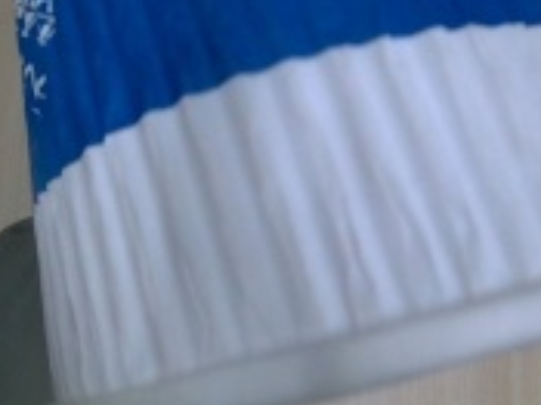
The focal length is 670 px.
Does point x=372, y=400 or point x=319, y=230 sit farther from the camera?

point x=372, y=400

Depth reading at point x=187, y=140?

approximately 2.0 inches

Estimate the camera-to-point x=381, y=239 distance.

approximately 1.9 inches

